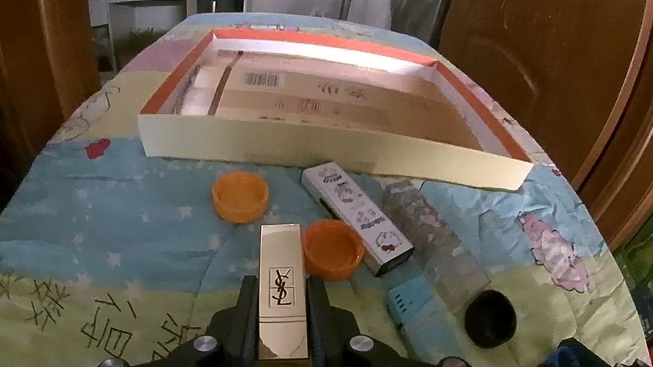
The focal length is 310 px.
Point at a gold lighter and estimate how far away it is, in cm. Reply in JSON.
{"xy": [283, 317], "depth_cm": 10.4}
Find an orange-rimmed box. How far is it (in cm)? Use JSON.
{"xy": [336, 134], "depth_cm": 18.1}
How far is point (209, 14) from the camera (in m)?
0.570
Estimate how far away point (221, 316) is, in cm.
9.7
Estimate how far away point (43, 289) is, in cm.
11.5
